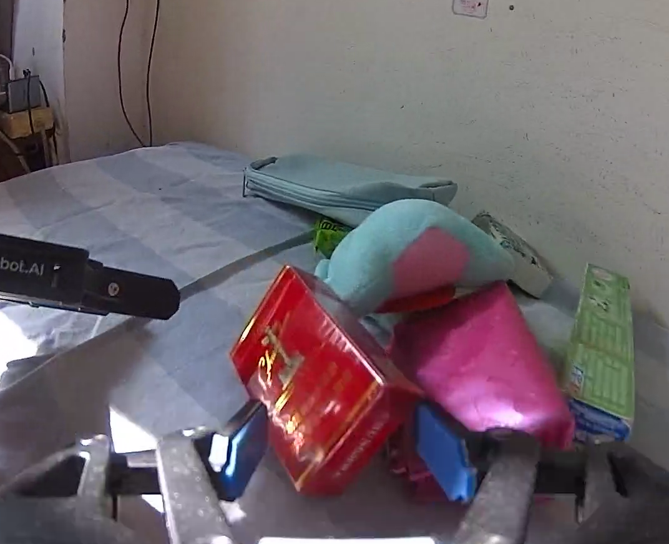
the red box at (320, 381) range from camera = 16.2 centimetres
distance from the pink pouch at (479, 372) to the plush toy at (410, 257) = 6.5 centimetres
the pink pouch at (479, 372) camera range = 17.9 centimetres
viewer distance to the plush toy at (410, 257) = 21.7 centimetres
